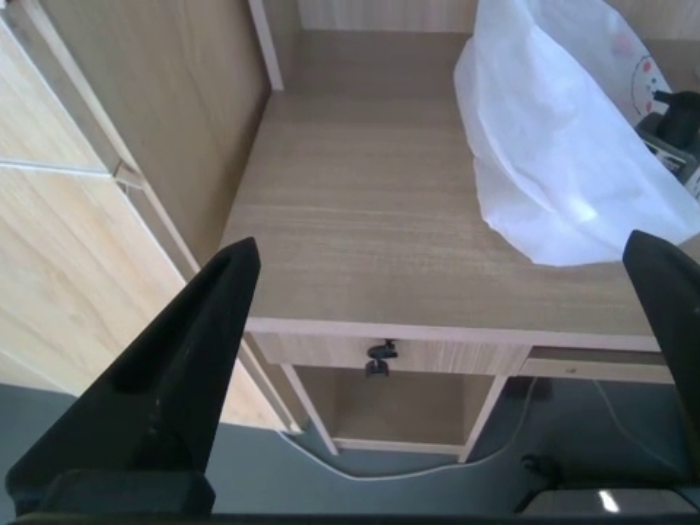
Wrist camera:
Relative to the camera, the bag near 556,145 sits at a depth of 40 cm.
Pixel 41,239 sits 50 cm from the camera.
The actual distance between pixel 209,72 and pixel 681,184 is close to 45 cm.
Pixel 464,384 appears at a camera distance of 94 cm.
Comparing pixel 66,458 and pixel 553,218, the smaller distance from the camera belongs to pixel 66,458.
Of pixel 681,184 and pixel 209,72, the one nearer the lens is pixel 681,184.
